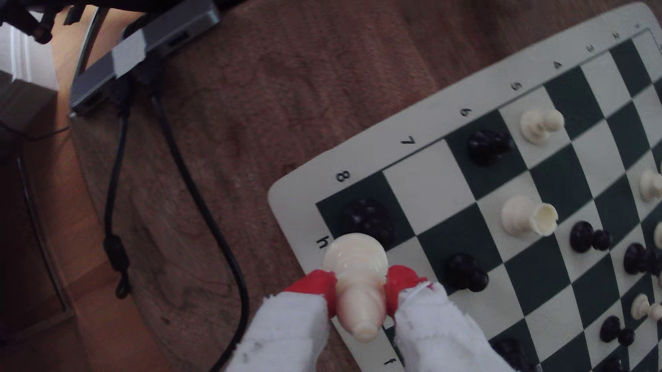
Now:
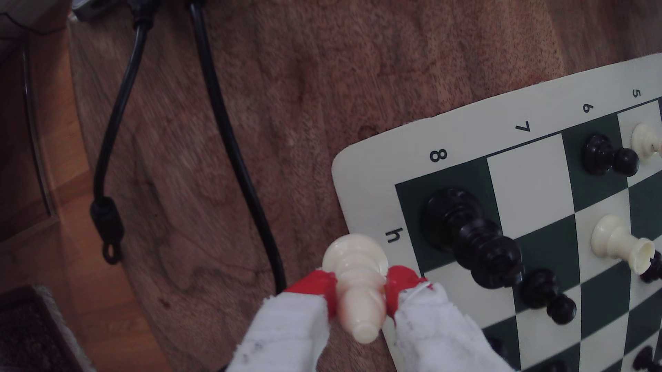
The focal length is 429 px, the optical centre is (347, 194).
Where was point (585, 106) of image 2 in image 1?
[463, 111]
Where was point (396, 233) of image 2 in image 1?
[324, 240]
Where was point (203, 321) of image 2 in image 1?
[195, 331]
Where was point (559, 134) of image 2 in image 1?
[442, 140]
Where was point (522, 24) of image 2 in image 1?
[394, 62]
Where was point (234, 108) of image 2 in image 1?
[195, 167]
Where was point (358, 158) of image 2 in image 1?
[284, 188]
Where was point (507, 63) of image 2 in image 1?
[386, 95]
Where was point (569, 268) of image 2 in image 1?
[485, 250]
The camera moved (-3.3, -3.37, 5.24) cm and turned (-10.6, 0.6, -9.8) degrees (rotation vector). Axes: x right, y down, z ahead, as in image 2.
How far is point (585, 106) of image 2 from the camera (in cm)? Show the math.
Same point in image 1: (463, 111)
Lens distortion: too large to triangulate
Depth by eye ≈ 15.1 cm
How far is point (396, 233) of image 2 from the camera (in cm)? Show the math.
Same point in image 1: (324, 240)
Lens distortion: small
Without the rotation = (324, 240) rotated by (10.6, -0.6, 9.8) degrees = (319, 156)
Parallax in x = 319 − 396 = -77 px
Pixels from centre = 319 − 347 = -28 px
Depth = (focal length × move right − pixels from centre × move ahead) ÷ parallax = (429 × (-3.3) − (-28) × 5.24) ÷ (-77) = (-1415.7 − (-146.72)) ÷ (-77) = -1268.98 ÷ (-77) = 16.5 cm
